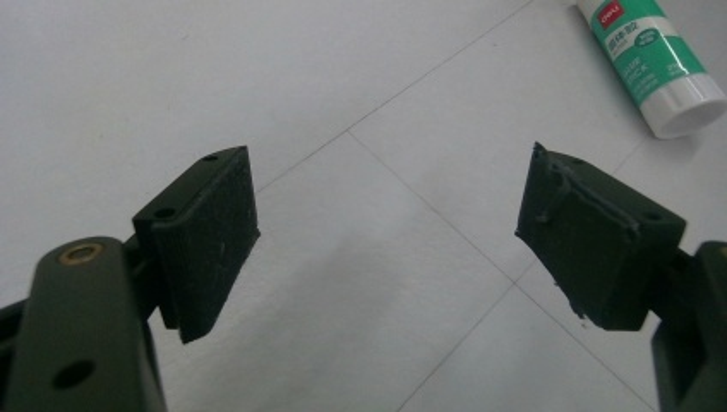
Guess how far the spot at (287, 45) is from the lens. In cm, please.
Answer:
It's about 18.8 centimeters away.
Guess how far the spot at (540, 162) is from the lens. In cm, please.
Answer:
It's about 9.6 centimeters away.
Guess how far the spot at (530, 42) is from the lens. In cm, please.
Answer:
It's about 19.3 centimeters away.
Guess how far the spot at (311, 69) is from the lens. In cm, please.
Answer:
It's about 18.1 centimeters away.
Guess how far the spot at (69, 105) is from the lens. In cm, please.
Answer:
It's about 16.7 centimeters away.
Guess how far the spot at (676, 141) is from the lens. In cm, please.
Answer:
It's about 16.5 centimeters away.
